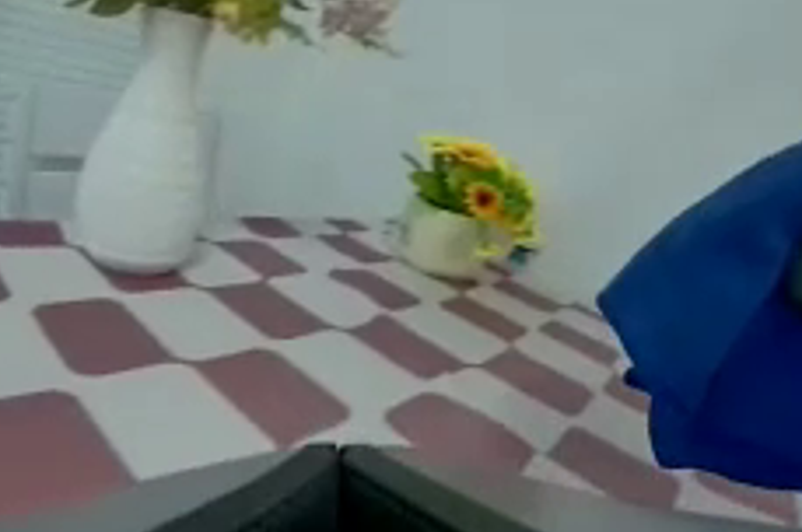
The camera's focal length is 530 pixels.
Query: How long does the white vase seen at 138,215 measure from end to end (meters)? Return JSON.
Result: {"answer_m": 0.157}
Query: Width across the white vase seen at 138,215, please. Give it in meters. Return JSON.
Result: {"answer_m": 0.081}
Query: Give an estimate of the distance between the blue cloth seen at 761,390 and the white vase seen at 138,215. Give it in meters. Return JSON.
Result: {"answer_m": 0.378}
